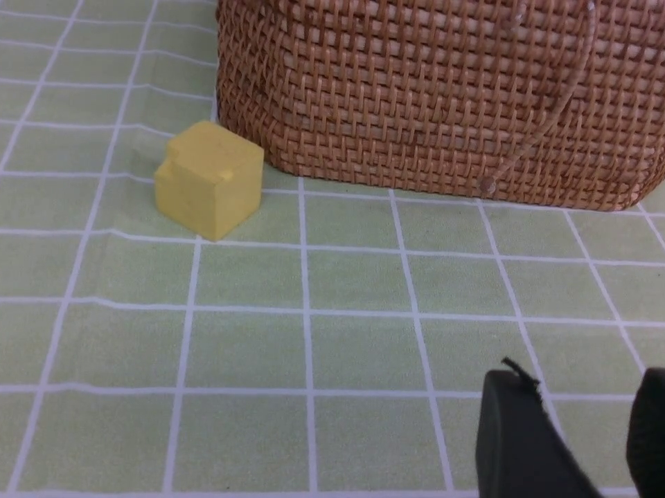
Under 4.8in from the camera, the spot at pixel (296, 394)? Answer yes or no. no
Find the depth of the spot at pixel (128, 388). 22.7cm
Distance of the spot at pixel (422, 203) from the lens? 32.7cm
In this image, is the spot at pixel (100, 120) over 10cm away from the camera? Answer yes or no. yes
